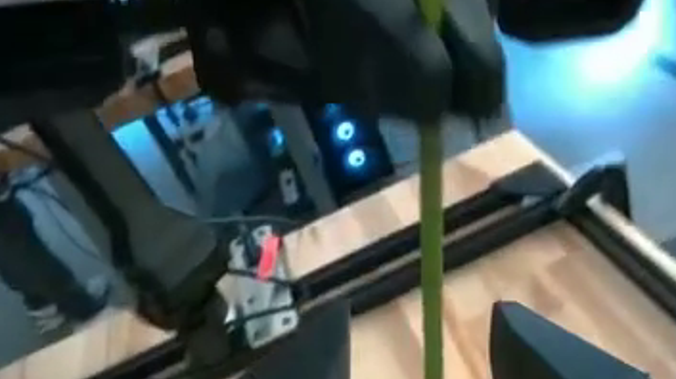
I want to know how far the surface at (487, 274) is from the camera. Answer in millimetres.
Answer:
It's 580 mm away.
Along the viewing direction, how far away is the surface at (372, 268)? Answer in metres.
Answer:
Somewhere near 0.632 m.
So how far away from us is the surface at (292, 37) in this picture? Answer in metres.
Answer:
Somewhere near 0.133 m.
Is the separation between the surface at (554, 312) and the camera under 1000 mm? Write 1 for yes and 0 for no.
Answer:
1
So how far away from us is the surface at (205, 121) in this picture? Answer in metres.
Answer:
The camera is 2.821 m from the surface at (205, 121).
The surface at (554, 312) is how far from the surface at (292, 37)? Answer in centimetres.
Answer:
They're about 44.7 cm apart.
